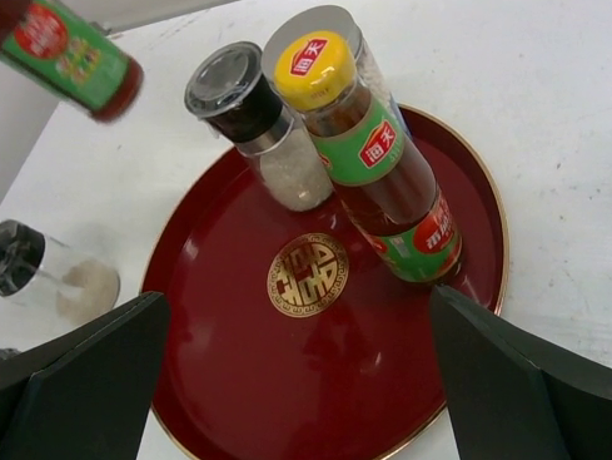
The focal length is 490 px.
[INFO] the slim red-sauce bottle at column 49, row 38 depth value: 29.2cm.
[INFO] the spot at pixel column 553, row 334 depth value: 28.5cm.
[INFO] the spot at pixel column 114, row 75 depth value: 31.8cm.
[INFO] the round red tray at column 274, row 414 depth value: 33.9cm.
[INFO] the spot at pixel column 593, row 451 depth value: 6.0cm.
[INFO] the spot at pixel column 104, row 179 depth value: 58.5cm.
